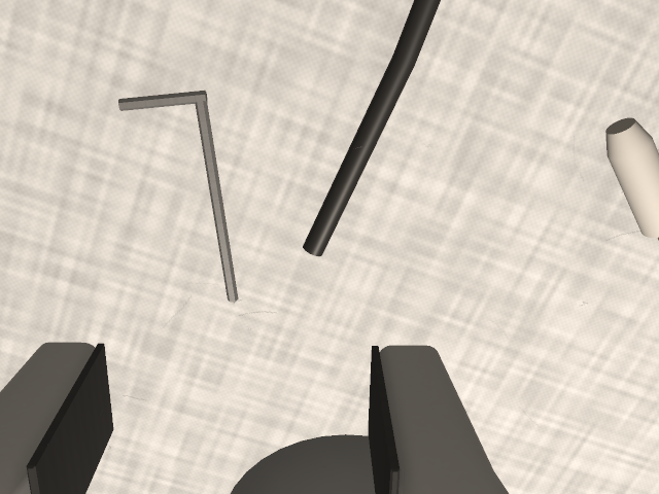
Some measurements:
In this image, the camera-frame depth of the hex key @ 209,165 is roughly 20.3 cm.
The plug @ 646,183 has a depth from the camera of 19.9 cm.
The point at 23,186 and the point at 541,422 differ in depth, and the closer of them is the point at 23,186.
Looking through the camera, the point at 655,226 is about 20.6 cm away.
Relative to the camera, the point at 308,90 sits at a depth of 19.8 cm.
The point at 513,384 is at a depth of 24.1 cm.
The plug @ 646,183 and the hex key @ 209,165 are 12.2 cm apart.
